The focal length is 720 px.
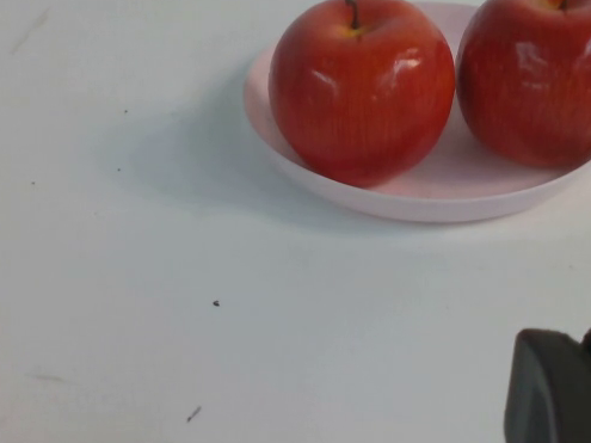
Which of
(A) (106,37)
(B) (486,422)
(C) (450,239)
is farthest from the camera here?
(A) (106,37)

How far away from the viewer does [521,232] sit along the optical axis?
0.306 metres

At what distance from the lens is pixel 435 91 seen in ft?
0.935

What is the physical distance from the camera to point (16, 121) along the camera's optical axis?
397mm

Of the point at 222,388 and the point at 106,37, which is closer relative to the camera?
the point at 222,388

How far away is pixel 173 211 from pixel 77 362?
0.088 m

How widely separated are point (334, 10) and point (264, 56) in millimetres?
107

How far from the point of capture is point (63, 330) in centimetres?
28.2

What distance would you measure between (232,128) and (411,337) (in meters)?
0.162

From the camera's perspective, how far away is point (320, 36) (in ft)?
0.934

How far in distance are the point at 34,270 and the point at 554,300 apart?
0.698 feet

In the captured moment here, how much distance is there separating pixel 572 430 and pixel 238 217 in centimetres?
25.2

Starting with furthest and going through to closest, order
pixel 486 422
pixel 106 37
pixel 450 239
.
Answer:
1. pixel 106 37
2. pixel 450 239
3. pixel 486 422

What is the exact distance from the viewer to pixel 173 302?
28.9 cm

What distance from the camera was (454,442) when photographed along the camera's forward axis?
0.769ft

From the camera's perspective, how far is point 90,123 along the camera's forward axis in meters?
0.391

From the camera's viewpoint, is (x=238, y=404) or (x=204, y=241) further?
(x=204, y=241)

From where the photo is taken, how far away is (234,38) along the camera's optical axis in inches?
17.76

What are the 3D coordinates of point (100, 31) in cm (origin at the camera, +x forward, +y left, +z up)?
(46.9, 12.5, 12.3)

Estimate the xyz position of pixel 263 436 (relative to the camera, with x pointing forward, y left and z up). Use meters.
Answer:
(0.241, 0.011, -0.072)

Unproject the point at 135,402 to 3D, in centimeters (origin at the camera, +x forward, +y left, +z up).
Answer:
(25.4, 5.6, -6.4)

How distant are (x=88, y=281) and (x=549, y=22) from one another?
211 mm
